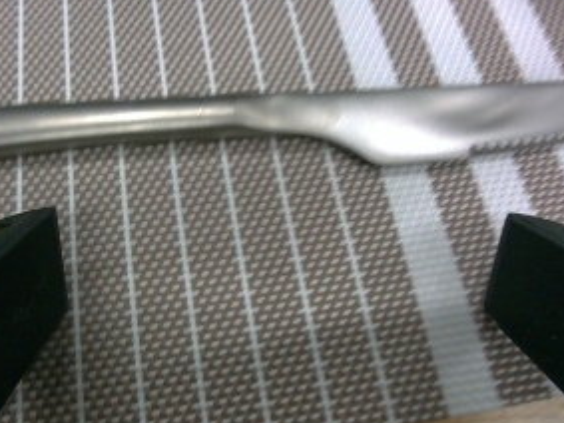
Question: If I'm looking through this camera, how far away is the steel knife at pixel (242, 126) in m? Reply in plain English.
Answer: I'd say 0.108 metres.

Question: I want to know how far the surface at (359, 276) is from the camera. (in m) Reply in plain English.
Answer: It's roughly 0.103 metres from the lens.

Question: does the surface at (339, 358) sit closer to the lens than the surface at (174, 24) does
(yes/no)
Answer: yes

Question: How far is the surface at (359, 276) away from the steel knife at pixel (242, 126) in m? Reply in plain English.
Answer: Approximately 0.046 metres.

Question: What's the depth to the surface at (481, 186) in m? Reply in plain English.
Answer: Its depth is about 0.113 metres.

